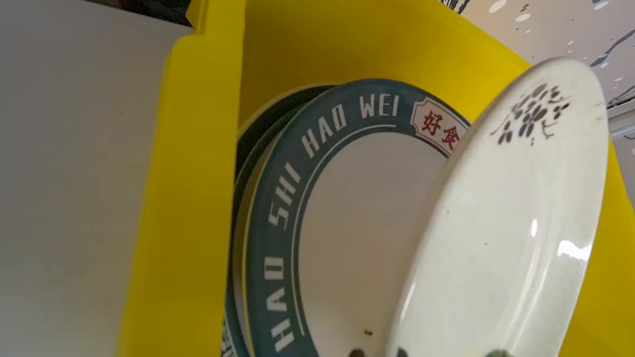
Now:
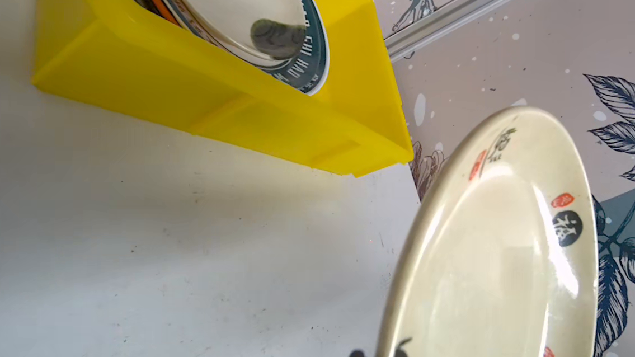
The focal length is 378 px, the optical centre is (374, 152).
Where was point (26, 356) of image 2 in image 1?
out of view
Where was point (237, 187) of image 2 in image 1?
out of view
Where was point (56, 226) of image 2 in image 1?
out of view
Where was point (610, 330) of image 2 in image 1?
out of view
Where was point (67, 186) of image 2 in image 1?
out of view
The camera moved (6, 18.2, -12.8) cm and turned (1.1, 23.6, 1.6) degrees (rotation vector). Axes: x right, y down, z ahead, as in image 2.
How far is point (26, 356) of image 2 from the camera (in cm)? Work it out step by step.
Same point in image 1: out of view, so can't triangulate
Depth by eye ≈ 17.5 cm
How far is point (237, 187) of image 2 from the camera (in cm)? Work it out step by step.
Same point in image 1: out of view, so can't triangulate
Depth by eye ≈ 32.9 cm
